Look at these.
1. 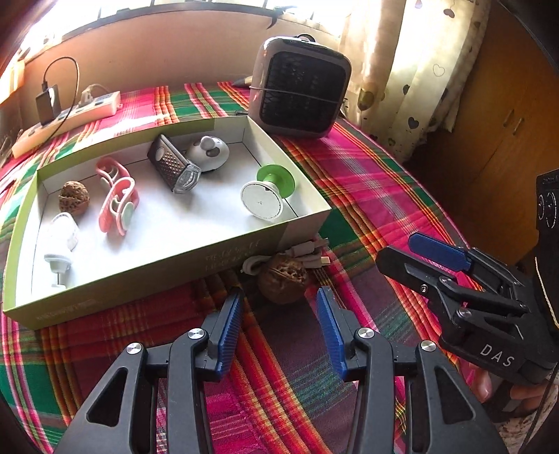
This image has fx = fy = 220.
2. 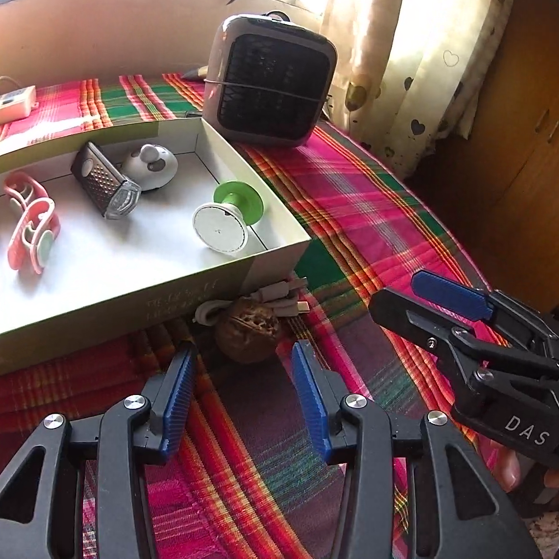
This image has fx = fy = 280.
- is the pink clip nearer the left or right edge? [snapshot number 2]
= left
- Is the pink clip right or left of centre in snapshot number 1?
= left
